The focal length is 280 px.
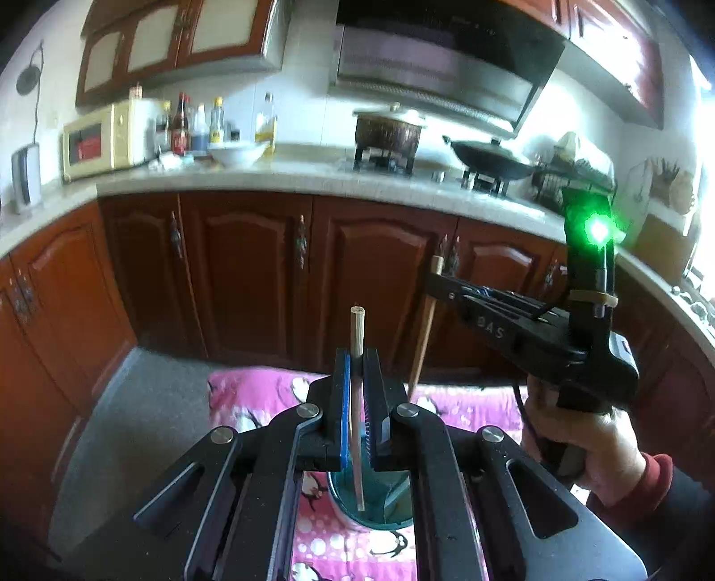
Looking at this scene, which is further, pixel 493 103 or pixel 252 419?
pixel 493 103

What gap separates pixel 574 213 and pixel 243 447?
16.5cm

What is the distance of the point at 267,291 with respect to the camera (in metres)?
0.813

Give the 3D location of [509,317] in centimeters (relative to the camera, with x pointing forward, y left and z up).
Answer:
(12.2, -7.8, -1.2)

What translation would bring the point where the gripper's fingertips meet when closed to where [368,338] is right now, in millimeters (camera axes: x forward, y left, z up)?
(791, -48, -120)

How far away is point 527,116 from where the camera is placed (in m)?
0.860

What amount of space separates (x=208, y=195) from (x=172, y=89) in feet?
2.941

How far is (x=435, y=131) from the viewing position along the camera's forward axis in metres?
1.026

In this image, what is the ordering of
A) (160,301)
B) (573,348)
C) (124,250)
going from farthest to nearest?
1. (160,301)
2. (124,250)
3. (573,348)

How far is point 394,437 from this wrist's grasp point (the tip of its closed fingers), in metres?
0.059

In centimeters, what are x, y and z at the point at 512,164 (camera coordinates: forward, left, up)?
(74.5, -53.4, 43.3)

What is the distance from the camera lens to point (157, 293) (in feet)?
2.648

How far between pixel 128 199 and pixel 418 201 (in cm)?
88.1

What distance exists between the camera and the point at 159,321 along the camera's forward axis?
884mm

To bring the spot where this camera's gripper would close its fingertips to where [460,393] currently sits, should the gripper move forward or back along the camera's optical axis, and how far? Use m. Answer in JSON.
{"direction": "forward", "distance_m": 0.274}

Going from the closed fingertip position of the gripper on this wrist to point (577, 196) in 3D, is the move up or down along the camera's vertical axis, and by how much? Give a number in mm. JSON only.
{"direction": "up", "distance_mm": 81}

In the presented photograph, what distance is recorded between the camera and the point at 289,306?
84.6 cm

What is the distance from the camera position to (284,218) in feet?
2.267

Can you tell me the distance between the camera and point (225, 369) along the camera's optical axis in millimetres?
1007

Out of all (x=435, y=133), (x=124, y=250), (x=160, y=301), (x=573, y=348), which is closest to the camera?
(x=573, y=348)

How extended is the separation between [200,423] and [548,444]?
3.373 ft

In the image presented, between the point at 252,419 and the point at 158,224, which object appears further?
the point at 158,224

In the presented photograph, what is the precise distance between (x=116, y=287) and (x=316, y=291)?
2.671 ft

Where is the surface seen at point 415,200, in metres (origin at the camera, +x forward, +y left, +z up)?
(0.653, -0.154, 0.231)

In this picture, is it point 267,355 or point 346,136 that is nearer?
point 267,355

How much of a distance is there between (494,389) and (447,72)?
44.47 inches

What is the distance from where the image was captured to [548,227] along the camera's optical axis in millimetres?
680
